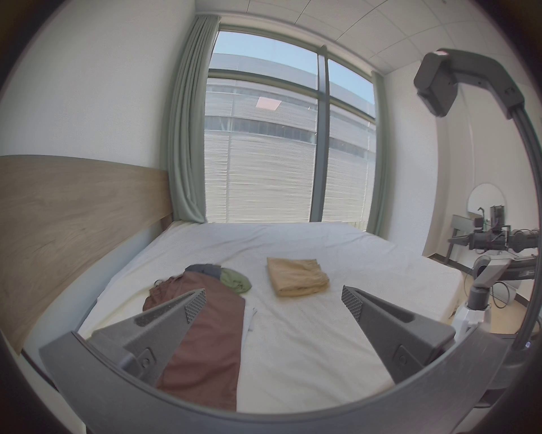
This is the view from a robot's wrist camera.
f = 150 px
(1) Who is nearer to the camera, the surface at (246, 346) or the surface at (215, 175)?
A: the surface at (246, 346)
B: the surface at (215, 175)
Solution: A: the surface at (246, 346)
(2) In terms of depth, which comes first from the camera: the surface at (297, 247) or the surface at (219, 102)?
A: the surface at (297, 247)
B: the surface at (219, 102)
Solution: A: the surface at (297, 247)
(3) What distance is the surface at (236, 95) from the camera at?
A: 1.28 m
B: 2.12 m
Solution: A: 1.28 m
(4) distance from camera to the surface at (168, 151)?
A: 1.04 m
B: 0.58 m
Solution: A: 1.04 m
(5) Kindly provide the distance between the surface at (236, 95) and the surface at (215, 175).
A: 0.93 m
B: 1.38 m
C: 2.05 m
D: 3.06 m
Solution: A: 0.93 m
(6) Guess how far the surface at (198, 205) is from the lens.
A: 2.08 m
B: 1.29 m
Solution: B: 1.29 m
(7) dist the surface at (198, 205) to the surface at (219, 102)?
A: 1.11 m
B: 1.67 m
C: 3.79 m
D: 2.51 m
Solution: A: 1.11 m
